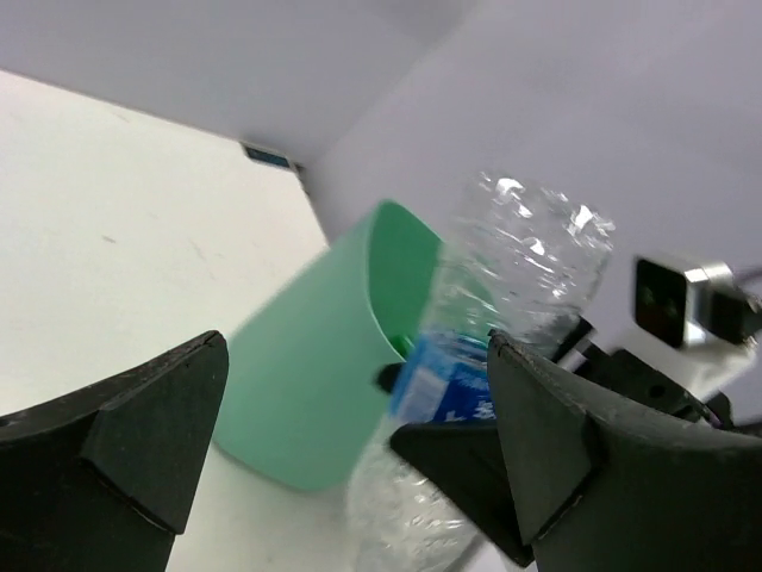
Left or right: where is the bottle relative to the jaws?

right

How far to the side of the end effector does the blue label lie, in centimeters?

3.5 cm right

